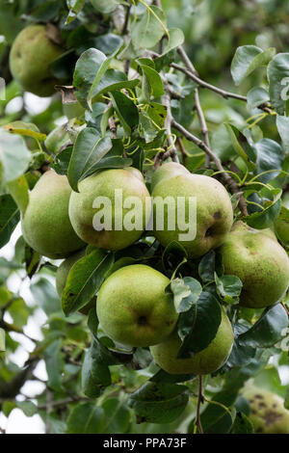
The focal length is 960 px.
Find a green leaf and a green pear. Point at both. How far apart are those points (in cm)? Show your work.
Green leaf: pixel (198, 325), depth ≈ 79.8 cm
Green pear: pixel (204, 210), depth ≈ 80.3 cm
Gap across the image ≈ 9.6 cm
Depth gap = 80.3 − 79.8 = 0.5 cm
Total distance = √(gap across the image² + depth gap²) = √(9.6² + 0.5²) = 9.6 cm
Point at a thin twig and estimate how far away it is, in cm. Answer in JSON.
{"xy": [217, 163], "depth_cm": 90.8}
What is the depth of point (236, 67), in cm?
97.2
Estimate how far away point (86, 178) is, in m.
0.81
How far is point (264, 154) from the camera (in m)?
0.98
